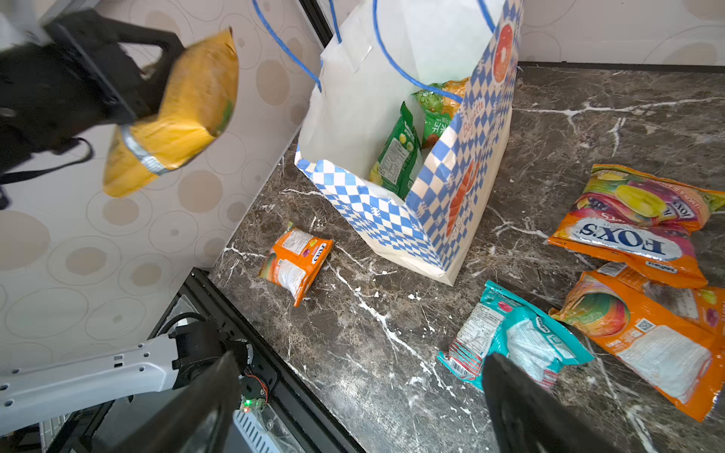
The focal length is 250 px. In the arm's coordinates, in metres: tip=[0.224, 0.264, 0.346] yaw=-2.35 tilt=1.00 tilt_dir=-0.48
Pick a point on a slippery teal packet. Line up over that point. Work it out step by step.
Slippery teal packet: pixel (507, 327)
Where the gripper would land: (454, 367)
Offset right in the image ~ 0.072 m
Offset up in the image ~ 0.043 m
Image right, in the arm's axes = (cos(yaw), sin(yaw)) = (cos(-2.35), sin(-2.35)) = (-0.703, -0.711)
Image up, in the arm's axes = (-sin(yaw), cos(yaw)) = (0.711, -0.703)
Move = offset right * image right + offset up * image up = 0.072 * (-0.703, -0.711) + 0.043 * (0.711, -0.703) = (-0.020, -0.081) m
Goal = tip + move = (0.224, 0.264) + (-0.020, -0.081) = (0.204, 0.183) m
Distance to move = sqrt((-0.020)**2 + (-0.081)**2) = 0.083 m
Lined up to begin with (within 0.02 m)? 0.083 >= 0.02, so no
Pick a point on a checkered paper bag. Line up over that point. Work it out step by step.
Checkered paper bag: pixel (444, 40)
Where the gripper would land: (454, 367)
Offset right in the image ~ 0.061 m, after correcting for the viewing angle (in raw pixels, the point is left of the landing spot)
Offset up in the image ~ 0.392 m
Image right, in the arm's axes = (cos(yaw), sin(yaw)) = (cos(-2.35), sin(-2.35)) = (-0.703, -0.711)
Image up, in the arm's axes = (-sin(yaw), cos(yaw)) = (0.711, -0.703)
Move = offset right * image right + offset up * image up = 0.061 * (-0.703, -0.711) + 0.392 * (0.711, -0.703) = (0.236, -0.319) m
Goal = tip + move = (0.224, 0.264) + (0.236, -0.319) = (0.460, -0.055) m
Distance to move = sqrt(0.236**2 + (-0.319)**2) = 0.397 m
Lined up to begin with (within 0.02 m)? 0.397 >= 0.02, so no
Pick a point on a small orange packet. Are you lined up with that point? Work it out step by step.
Small orange packet: pixel (298, 253)
Where the gripper would land: (454, 367)
Offset right in the image ~ -0.274 m
Offset up in the image ~ 0.186 m
Image right, in the arm's axes = (cos(yaw), sin(yaw)) = (cos(-2.35), sin(-2.35)) = (-0.703, -0.711)
Image up, in the arm's axes = (-sin(yaw), cos(yaw)) = (0.711, -0.703)
Move = offset right * image right + offset up * image up = -0.274 * (-0.703, -0.711) + 0.186 * (0.711, -0.703) = (0.325, 0.064) m
Goal = tip + move = (0.224, 0.264) + (0.325, 0.064) = (0.549, 0.328) m
Distance to move = sqrt(0.325**2 + 0.064**2) = 0.331 m
Lined up (within 0.02 m)? 0.331 >= 0.02, so no
